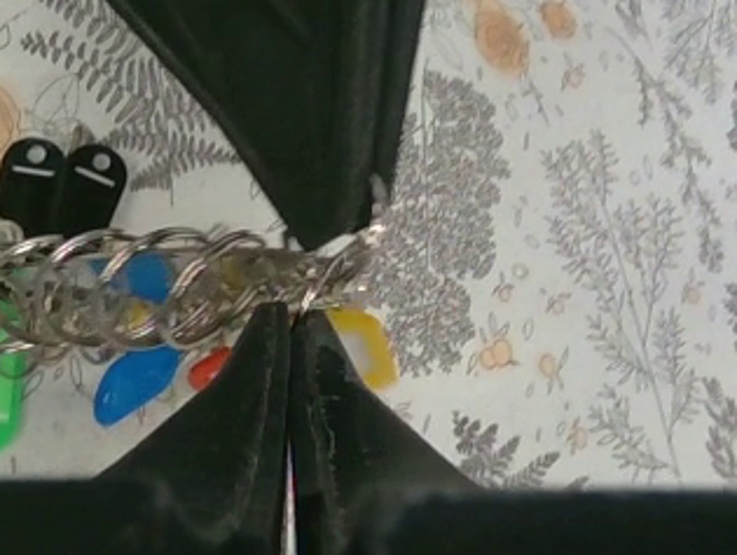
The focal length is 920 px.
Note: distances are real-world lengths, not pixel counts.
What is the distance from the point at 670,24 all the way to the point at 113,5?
0.39m

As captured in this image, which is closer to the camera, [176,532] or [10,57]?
[176,532]

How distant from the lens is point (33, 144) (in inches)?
11.85

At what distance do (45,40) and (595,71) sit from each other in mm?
258

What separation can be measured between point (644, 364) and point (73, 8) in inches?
11.32

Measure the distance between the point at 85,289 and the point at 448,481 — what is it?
87mm

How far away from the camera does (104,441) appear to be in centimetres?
30.3

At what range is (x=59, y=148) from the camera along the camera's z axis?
11.95 inches

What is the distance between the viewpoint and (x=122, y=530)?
0.03 meters

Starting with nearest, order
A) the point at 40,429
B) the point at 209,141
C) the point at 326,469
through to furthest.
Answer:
the point at 326,469 → the point at 40,429 → the point at 209,141

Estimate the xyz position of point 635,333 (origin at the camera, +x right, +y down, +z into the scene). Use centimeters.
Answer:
(12.0, 2.5, 42.6)

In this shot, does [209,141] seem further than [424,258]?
No

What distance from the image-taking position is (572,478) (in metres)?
0.40

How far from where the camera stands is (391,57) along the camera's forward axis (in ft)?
0.48

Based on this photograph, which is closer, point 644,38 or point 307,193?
point 307,193

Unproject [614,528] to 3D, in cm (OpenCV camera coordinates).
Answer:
(0.9, 0.9, 3.5)

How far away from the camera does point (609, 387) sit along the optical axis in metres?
0.41

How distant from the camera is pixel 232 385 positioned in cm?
10.8

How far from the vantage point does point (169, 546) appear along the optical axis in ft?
0.12

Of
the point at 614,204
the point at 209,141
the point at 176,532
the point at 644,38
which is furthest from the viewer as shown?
the point at 644,38

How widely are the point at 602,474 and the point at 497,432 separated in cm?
5.6

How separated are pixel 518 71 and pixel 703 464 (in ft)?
0.65

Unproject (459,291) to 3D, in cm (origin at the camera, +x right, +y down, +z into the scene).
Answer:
(3.7, 0.5, 38.3)
